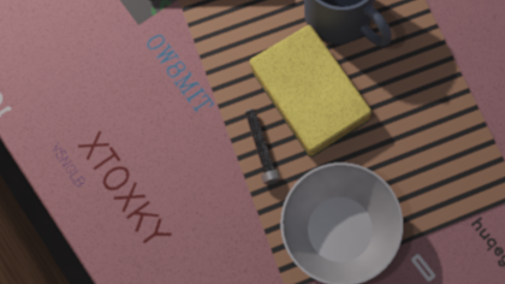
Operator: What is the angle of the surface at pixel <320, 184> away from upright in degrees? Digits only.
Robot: 34
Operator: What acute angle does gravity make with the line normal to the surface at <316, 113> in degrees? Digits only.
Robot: 0
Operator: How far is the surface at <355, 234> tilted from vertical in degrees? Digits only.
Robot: 90
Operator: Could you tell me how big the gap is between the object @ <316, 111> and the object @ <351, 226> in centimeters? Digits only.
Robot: 2.3
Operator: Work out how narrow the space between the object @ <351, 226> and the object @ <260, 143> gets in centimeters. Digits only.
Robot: 2.8
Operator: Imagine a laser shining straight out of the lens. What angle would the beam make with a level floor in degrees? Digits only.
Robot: 74
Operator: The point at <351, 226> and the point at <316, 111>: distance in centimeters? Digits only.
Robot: 11.8
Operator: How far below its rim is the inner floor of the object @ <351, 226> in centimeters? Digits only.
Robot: 3.9
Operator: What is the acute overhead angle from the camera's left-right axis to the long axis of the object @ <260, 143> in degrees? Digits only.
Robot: 73
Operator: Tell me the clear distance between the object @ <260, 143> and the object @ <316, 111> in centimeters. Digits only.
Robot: 2.0
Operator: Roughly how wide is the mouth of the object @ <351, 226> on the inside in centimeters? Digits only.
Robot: 11.0
